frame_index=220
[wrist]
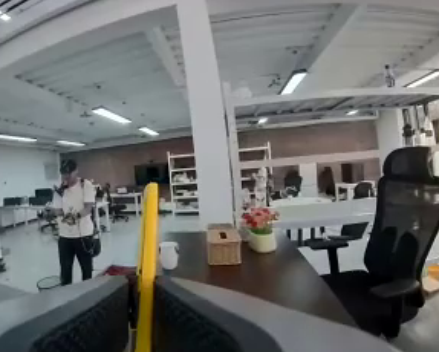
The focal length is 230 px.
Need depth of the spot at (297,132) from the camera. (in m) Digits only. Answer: 5.75
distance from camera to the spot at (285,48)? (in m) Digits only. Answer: 2.83
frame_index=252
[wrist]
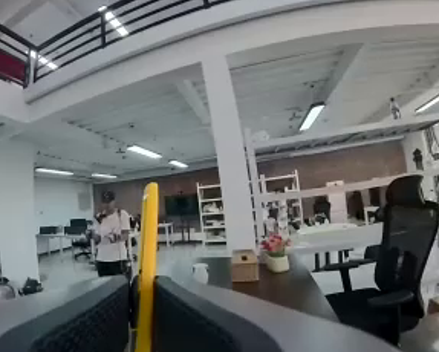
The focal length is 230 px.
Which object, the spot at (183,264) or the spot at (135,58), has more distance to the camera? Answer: spot at (135,58)
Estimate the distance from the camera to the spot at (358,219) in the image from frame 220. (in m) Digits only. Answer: 1.58
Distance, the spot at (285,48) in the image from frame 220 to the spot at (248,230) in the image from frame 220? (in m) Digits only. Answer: 2.66
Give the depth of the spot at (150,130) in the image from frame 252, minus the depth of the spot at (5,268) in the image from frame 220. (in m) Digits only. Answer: 1.64
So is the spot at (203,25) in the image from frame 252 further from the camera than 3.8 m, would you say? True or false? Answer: false
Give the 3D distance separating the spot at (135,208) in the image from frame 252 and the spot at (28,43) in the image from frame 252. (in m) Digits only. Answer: 4.67
